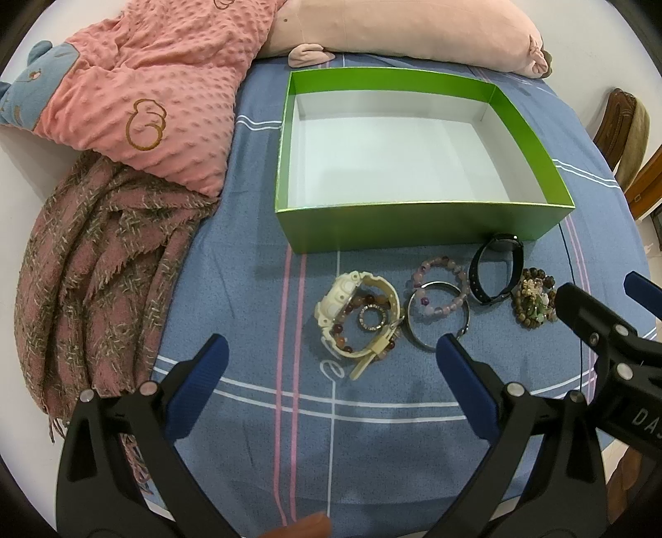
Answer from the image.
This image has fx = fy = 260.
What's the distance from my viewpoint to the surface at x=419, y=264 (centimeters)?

~21.9 centimeters

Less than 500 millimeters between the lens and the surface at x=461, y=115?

Yes

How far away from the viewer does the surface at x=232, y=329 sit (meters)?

~0.206 meters

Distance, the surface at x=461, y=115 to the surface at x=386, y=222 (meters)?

~0.251 meters

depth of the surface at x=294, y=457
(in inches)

~6.4 inches

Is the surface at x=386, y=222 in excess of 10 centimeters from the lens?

Yes

